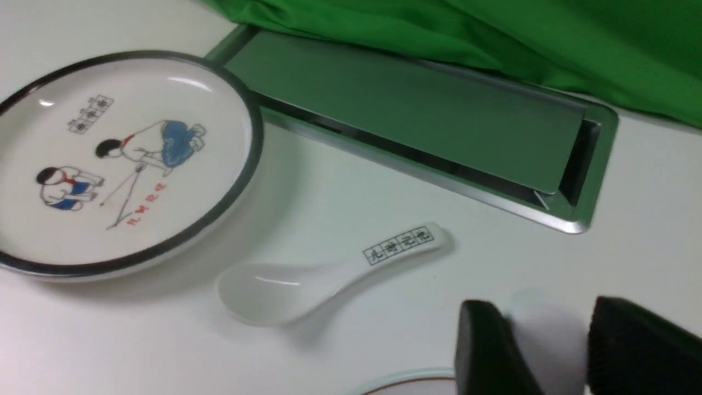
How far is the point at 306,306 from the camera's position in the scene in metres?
0.26

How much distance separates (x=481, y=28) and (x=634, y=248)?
0.616ft

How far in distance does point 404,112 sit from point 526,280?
0.15 meters

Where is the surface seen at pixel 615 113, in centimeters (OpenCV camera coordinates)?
(18.6, -6.3, 35.0)

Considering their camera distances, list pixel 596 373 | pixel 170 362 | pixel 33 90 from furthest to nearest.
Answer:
pixel 33 90 > pixel 170 362 > pixel 596 373

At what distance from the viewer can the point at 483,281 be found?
272mm

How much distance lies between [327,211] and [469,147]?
0.356 feet

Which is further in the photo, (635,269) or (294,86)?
(294,86)

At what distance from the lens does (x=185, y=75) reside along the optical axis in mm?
337

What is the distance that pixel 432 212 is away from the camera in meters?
0.30

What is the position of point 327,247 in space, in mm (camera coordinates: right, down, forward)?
(-13, 25, 282)

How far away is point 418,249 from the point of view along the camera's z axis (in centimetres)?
27.2

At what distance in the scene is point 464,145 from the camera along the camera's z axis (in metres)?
0.33

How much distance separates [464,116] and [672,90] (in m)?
0.14

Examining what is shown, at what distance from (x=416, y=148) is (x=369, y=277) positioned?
105mm

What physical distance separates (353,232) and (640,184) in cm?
18.4

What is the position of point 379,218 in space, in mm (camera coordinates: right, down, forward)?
(17, 9, 293)

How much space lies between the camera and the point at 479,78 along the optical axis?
0.38m

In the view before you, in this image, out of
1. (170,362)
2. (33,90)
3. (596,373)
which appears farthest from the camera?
(33,90)

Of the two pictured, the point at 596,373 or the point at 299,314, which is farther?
the point at 299,314

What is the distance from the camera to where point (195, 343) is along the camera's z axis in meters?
0.25

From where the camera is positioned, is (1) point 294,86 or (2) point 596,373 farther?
(1) point 294,86

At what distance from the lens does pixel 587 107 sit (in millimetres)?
356
